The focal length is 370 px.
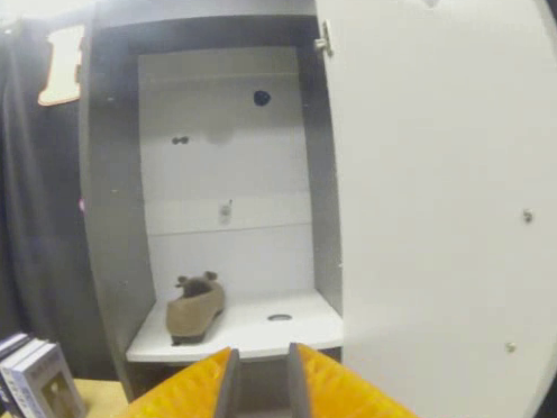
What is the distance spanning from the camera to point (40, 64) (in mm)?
913

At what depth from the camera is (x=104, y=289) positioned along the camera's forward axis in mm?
451

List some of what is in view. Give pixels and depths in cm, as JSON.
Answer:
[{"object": "shoe cabinet", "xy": [111, 179], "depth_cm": 52.5}]

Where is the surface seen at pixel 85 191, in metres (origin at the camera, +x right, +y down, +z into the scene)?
(-0.250, -0.026, 0.433)

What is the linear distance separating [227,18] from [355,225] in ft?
1.543

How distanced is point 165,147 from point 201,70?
215 millimetres

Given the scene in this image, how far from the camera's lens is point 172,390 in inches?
4.09

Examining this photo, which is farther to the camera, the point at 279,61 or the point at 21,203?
the point at 21,203

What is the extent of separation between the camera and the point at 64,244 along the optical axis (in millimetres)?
937

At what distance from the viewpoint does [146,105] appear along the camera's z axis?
2.398 ft

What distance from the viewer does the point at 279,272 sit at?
2.539 ft

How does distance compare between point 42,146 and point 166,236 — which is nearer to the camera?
point 166,236

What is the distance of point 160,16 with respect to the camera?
21.13 inches

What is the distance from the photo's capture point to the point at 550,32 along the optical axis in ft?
0.456

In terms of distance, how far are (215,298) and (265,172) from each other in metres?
0.320

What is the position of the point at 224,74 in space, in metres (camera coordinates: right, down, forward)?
(-0.118, -0.339, 0.755)

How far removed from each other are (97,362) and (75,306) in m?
0.216

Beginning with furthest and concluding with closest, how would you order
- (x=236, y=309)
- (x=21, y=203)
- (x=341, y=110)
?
(x=21, y=203) → (x=236, y=309) → (x=341, y=110)
